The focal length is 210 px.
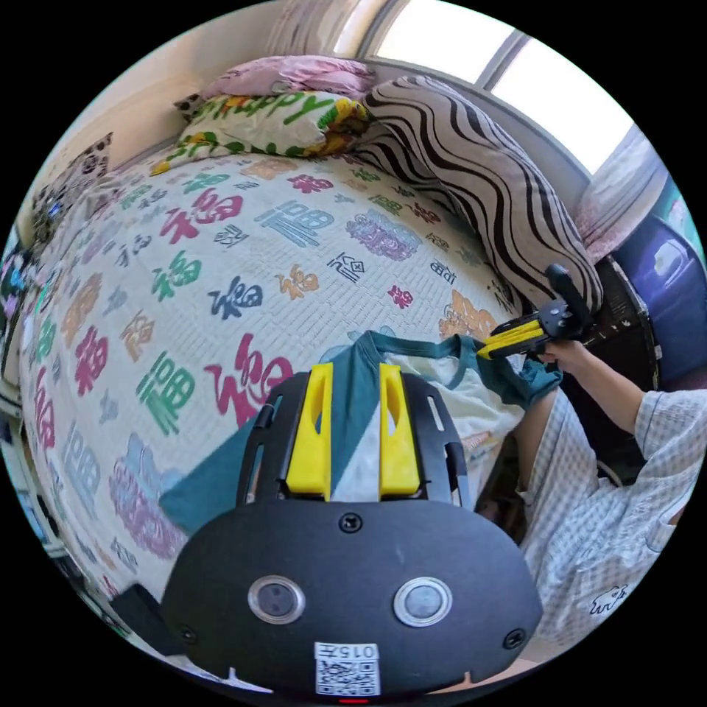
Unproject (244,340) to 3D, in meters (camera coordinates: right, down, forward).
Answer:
(-0.160, -0.028, 0.269)

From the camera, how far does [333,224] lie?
40.1cm

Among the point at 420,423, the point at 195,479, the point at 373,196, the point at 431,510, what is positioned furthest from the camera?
the point at 373,196

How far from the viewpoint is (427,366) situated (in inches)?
12.59

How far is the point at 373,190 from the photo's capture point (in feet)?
1.70

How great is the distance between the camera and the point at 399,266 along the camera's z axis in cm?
40.1

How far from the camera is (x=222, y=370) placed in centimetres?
24.7

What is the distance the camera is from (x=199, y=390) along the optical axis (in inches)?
9.06

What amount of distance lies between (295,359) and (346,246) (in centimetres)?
26.1

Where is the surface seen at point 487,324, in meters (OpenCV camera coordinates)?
(0.303, -0.083, 0.419)

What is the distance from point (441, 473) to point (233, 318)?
1.044 ft

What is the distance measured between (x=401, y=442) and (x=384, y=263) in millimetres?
395

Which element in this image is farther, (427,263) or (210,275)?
(427,263)

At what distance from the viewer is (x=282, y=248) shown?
34.0 centimetres

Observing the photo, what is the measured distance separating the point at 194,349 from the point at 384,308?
31.1cm

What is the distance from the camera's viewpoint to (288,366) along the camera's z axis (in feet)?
0.90

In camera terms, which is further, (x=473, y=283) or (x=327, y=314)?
(x=473, y=283)

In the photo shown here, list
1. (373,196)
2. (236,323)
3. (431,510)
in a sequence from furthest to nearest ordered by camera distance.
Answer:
(373,196), (236,323), (431,510)

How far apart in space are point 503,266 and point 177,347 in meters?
0.76

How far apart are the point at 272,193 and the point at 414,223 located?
0.39m

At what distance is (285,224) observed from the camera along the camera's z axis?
0.36 metres

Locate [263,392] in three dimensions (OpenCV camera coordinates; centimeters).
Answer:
(-12.3, 4.3, 25.3)

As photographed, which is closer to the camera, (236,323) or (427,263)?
(236,323)
